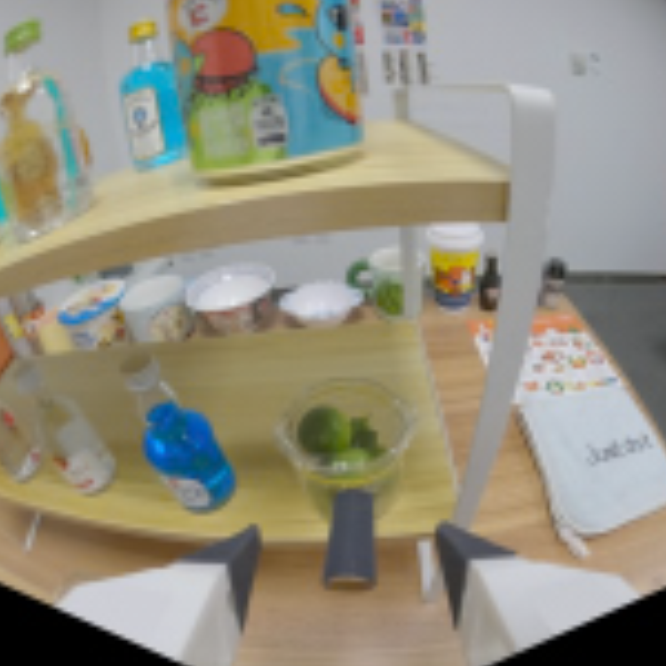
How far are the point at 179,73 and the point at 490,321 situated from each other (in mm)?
593

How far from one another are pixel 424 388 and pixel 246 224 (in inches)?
8.24

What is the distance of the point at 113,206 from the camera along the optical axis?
115mm

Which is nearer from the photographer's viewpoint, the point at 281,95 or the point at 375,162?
the point at 281,95

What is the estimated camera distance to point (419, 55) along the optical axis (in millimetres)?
1434

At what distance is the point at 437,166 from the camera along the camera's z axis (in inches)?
3.74

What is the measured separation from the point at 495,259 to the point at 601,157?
1876 millimetres

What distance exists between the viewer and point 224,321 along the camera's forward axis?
0.567 metres

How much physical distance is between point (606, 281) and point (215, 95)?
2691 millimetres

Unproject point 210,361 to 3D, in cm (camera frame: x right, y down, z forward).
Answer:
(-10.5, 2.4, 32.1)

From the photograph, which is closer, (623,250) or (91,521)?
(91,521)

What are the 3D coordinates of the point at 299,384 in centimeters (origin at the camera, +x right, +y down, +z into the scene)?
(-2.5, 3.8, 28.6)

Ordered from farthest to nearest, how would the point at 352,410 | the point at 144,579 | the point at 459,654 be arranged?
the point at 459,654 > the point at 352,410 > the point at 144,579

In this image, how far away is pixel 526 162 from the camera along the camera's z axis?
73 mm

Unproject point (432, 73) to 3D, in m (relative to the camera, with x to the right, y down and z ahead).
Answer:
(0.466, -1.237, 1.488)

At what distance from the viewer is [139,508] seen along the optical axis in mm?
203

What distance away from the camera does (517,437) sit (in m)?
0.403

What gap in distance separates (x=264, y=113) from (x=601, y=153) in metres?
2.379

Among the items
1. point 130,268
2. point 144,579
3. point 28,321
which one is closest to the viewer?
point 144,579

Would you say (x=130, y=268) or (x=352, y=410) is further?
(x=130, y=268)

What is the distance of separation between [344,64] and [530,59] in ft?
6.860

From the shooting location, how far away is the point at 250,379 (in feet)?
0.972

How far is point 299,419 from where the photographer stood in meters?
0.180
